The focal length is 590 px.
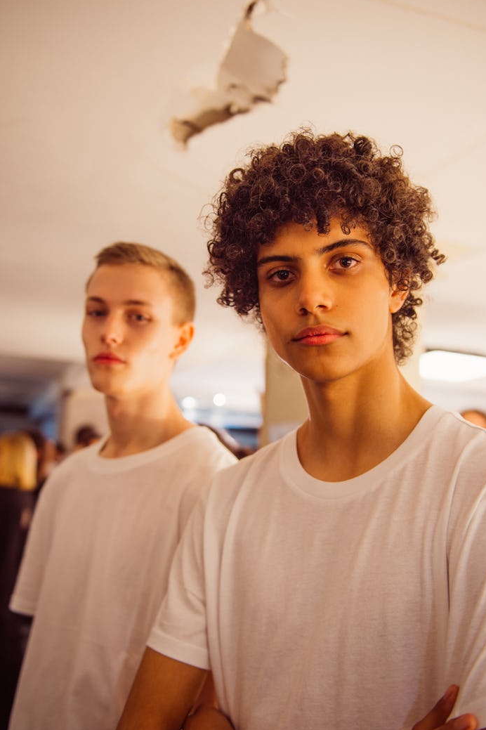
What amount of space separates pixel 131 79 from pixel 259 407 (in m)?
13.1

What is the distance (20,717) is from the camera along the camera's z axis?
5.27ft

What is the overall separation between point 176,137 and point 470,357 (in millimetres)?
4986

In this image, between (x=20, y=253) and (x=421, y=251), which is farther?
(x=20, y=253)

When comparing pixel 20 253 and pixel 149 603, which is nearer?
pixel 149 603

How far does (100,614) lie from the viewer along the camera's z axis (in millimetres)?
1485

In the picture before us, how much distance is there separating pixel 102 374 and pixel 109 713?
857mm

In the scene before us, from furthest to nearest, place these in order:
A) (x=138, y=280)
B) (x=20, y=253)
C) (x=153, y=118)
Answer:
1. (x=20, y=253)
2. (x=153, y=118)
3. (x=138, y=280)

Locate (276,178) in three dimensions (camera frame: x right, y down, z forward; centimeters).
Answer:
(7, -38, 119)

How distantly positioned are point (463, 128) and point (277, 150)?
72.4 inches

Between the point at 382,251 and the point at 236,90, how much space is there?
5.67 feet

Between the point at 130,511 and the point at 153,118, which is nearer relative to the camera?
the point at 130,511

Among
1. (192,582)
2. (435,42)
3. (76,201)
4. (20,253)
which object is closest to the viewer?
(192,582)

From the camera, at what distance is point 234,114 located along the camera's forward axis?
2711 millimetres

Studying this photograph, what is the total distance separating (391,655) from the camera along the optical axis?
35.5 inches

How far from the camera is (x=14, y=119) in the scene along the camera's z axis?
2814 millimetres

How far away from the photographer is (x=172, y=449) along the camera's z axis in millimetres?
1632

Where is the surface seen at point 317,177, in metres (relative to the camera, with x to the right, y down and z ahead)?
(0.14, -0.36, 1.12)

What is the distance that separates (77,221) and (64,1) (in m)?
2.14

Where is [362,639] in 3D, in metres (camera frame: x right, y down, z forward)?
(0.19, 0.43, 0.92)

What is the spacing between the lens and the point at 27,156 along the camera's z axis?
3.19m

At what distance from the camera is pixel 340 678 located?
93cm

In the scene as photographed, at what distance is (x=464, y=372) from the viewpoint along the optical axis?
7830mm
